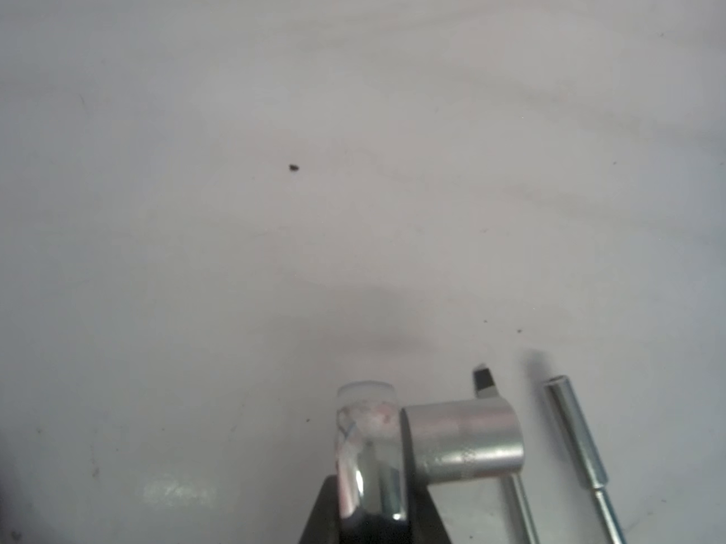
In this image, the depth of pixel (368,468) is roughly 2.9 inches.
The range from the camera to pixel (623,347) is 5.3 inches.
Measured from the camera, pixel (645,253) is 5.6 inches away.
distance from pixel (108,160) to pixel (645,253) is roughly 7.8 inches
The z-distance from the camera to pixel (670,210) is 5.8 inches.
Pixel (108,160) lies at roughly 5.2 inches from the camera.
